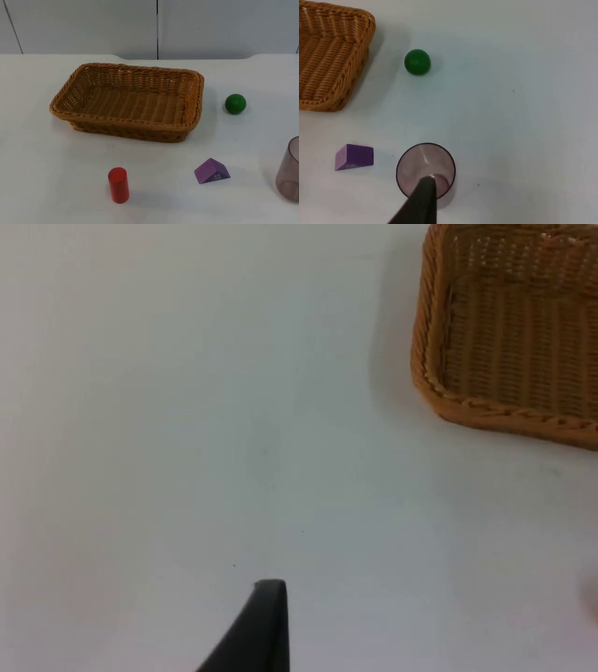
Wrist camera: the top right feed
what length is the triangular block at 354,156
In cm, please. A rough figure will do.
~6 cm
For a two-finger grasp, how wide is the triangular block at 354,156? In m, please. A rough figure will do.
~0.04 m
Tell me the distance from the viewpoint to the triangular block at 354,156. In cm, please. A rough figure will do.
~42 cm
